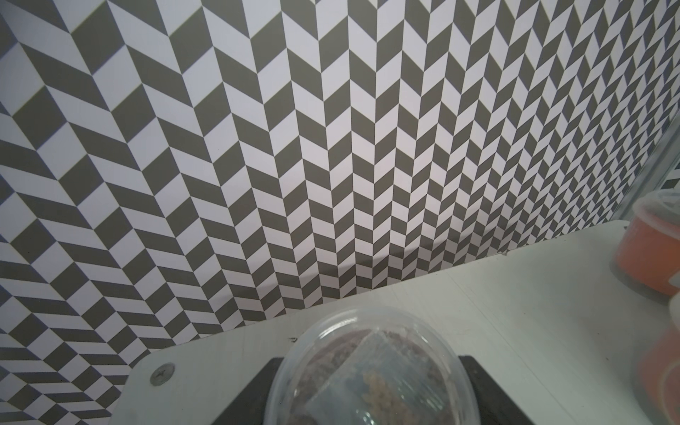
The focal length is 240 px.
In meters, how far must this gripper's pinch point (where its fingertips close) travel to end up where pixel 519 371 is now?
0.122

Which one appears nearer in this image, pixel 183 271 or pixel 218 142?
pixel 218 142

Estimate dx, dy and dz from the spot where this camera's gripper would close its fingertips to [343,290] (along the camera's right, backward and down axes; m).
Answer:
(-0.025, -0.266, 0.040)

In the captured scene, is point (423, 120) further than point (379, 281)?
No

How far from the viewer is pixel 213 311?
29.6 cm

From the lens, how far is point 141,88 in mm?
176

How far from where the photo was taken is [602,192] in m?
0.497

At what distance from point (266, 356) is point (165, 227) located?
0.163m

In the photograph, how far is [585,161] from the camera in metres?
0.427

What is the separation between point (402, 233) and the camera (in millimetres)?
357

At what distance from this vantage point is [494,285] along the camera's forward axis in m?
0.211

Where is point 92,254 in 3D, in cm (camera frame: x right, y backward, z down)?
(-24.3, -21.5, 2.2)

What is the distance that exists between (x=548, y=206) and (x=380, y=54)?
418 mm

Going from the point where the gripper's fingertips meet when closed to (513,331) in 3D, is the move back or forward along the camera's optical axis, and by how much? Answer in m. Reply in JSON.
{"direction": "forward", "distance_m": 0.080}

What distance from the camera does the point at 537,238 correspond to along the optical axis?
1.588 ft

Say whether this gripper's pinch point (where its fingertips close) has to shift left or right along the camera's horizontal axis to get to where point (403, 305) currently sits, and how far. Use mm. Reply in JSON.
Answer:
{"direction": "right", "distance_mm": 35}

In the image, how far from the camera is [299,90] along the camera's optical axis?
217 millimetres

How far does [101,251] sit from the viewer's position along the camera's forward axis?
0.217m

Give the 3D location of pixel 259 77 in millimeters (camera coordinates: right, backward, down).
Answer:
(-85, -200, -119)

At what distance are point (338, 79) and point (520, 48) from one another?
0.222 metres

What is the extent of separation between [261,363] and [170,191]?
16.8 cm

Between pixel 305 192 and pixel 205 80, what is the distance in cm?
12.4

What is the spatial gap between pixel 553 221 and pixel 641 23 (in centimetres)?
29.4

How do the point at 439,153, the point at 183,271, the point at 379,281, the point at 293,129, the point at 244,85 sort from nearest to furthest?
the point at 244,85 → the point at 293,129 → the point at 183,271 → the point at 439,153 → the point at 379,281

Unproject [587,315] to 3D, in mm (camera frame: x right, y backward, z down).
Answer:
(178, -186, 64)

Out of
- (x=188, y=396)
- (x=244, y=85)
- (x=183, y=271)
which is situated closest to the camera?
(x=188, y=396)

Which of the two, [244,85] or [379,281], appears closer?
[244,85]
